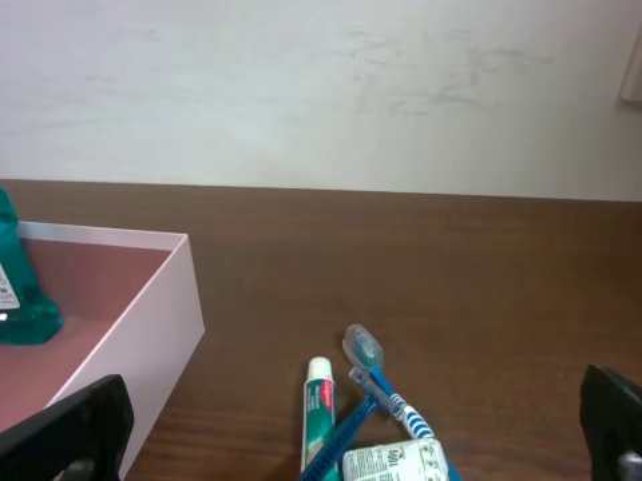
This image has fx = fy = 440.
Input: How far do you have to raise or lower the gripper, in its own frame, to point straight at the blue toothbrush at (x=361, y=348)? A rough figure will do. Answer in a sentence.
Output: It's 5 inches down in the gripper's frame.
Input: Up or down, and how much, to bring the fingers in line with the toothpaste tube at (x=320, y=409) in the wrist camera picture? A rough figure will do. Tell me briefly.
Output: 5 inches down relative to the gripper axis.
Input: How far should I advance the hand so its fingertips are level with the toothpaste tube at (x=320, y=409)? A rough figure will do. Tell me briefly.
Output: Something like 5 inches.
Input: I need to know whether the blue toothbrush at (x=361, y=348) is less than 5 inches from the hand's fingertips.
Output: No
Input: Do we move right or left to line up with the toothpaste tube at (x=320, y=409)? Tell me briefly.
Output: The toothpaste tube at (x=320, y=409)? left.
